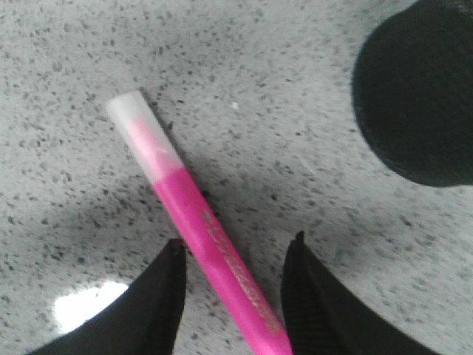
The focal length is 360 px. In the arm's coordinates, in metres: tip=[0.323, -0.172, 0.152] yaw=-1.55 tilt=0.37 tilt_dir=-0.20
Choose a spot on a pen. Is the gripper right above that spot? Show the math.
Pen: at (199, 237)
Going straight down, the gripper lands at: (228, 247)
Gap right in the image: about -0.012 m
Gap up in the image: about 0.004 m
Image right, in the arm's axes = (cos(yaw), sin(yaw)) = (cos(-1.55), sin(-1.55)) = (0.021, -1.000)
Image up, in the arm's axes = (-sin(yaw), cos(yaw)) = (1.000, 0.021)
Move = gap right * image right + gap up * image up = -0.012 * (0.021, -1.000) + 0.004 * (1.000, 0.021) = (0.004, 0.012) m
New position = tip + move = (0.323, -0.172) + (0.004, 0.012) = (0.327, -0.160) m
Length of the move = sqrt(0.004^2 + 0.012^2) = 0.013 m
Lined up (within 0.02 m)? 0.013 < 0.02, so yes
